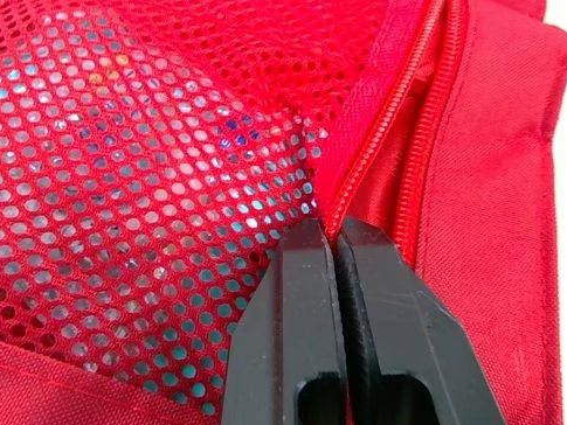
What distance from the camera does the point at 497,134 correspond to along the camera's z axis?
0.111 meters

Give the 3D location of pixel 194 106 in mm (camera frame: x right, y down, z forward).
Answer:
(-21, -25, 109)

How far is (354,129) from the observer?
101 millimetres

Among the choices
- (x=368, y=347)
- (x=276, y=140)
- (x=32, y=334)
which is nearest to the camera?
(x=368, y=347)

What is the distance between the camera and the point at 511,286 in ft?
0.315

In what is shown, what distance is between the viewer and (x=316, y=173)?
0.338 feet

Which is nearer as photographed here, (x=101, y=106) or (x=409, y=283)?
(x=409, y=283)

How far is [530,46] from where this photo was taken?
0.413 feet

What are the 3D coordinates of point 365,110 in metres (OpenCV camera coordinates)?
(0.019, -0.023, 0.102)

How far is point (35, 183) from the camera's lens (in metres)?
0.095

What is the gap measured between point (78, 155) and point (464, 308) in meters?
0.088

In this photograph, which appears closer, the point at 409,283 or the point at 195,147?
the point at 409,283

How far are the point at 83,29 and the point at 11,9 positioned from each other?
0.072 ft

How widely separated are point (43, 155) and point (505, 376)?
0.105 metres

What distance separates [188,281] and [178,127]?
36 millimetres

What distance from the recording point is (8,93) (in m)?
0.105

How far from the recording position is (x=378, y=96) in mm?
103

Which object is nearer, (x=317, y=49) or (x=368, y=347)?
(x=368, y=347)

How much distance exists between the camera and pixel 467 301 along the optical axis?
0.308 ft

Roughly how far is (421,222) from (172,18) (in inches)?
3.34

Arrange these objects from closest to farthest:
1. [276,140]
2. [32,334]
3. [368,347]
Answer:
[368,347], [32,334], [276,140]

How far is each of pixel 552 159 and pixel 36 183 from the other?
12.0 centimetres

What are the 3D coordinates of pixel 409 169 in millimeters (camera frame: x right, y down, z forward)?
(28, -10, 103)
